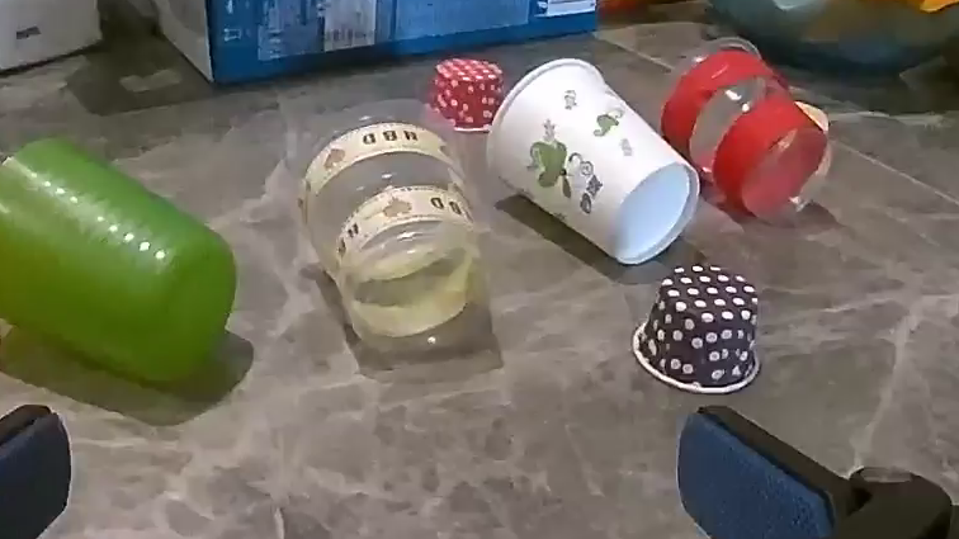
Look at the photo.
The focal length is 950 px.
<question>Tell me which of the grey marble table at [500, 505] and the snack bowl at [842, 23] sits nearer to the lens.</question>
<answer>Looks like the grey marble table.</answer>
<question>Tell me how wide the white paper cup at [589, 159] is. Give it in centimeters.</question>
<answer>Around 6 cm across.</answer>
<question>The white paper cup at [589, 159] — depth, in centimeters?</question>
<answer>The camera is 39 cm from the white paper cup at [589, 159].</answer>
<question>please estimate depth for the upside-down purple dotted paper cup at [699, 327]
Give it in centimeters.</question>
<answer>Depth: 32 cm.</answer>
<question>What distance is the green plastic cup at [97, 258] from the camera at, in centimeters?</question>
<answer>Depth: 30 cm.</answer>
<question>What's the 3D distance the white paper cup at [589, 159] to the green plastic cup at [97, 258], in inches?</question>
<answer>roughly 8 in</answer>
